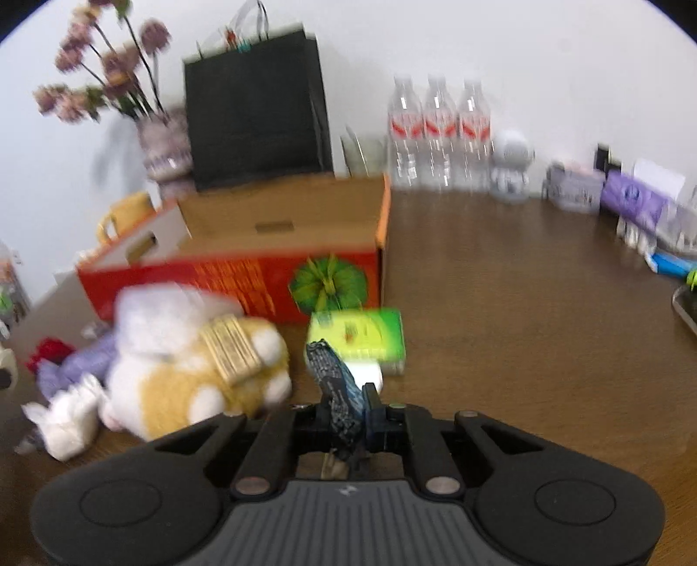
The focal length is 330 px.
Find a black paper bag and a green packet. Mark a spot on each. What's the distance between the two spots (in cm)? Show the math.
Black paper bag: at (255, 105), depth ≈ 45.9 cm
Green packet: at (359, 335), depth ≈ 22.3 cm
Gap across the image ≈ 41.1 cm
Depth gap = 45.9 - 22.3 = 23.6 cm
Distance = √(gap across the image² + depth gap²) = √(41.1² + 23.6²) = 47.4 cm
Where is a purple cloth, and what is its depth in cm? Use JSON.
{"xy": [95, 358], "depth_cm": 20.2}
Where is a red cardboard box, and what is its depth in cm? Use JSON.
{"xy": [279, 252], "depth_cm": 22.5}
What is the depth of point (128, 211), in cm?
50.4
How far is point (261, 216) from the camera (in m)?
0.442
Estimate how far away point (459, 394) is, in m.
0.200
